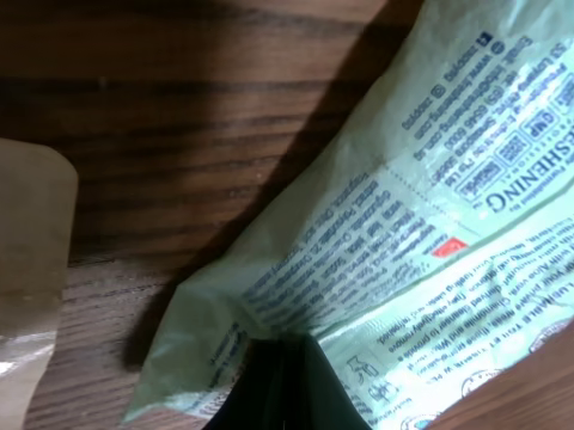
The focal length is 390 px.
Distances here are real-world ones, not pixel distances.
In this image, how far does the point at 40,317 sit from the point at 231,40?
0.203 feet

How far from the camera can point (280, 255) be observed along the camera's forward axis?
0.079 metres

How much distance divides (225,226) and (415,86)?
1.86 inches

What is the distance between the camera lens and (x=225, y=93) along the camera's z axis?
0.070m

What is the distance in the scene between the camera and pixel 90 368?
9.3cm

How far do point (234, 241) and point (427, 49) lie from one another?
5.5 cm

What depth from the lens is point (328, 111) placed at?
7.9 cm

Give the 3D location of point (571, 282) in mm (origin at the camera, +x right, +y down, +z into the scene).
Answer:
(64, 15, 86)

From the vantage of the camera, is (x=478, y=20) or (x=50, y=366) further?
(x=50, y=366)

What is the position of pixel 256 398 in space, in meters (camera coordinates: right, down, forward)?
(-0.005, 0.030, 0.063)

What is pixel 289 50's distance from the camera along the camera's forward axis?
7.0cm

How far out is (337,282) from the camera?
0.266 ft

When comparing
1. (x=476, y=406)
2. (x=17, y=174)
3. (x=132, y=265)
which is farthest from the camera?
(x=476, y=406)

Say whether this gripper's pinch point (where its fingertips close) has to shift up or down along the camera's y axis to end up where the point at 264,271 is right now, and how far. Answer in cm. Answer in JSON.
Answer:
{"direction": "up", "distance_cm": 2.2}

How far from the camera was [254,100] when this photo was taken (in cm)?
7.3

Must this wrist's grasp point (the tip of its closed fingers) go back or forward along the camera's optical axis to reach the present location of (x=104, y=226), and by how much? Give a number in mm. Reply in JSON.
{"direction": "back", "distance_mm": 20}

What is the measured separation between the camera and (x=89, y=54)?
6.0cm

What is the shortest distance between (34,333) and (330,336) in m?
0.060

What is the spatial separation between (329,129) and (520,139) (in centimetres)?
3.6

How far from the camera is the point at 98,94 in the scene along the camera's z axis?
0.064 m

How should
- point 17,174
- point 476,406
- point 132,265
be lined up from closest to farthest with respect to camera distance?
point 17,174 → point 132,265 → point 476,406

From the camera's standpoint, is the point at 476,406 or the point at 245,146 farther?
the point at 476,406

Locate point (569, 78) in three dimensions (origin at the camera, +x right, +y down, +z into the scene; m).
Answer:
(0.051, -0.025, 0.069)

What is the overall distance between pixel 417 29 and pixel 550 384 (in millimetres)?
204

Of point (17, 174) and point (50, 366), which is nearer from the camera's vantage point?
point (17, 174)

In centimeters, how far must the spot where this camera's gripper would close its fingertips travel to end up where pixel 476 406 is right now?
13.6

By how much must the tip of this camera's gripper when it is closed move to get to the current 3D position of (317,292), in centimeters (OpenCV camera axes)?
(0.7, -1.8, -1.3)
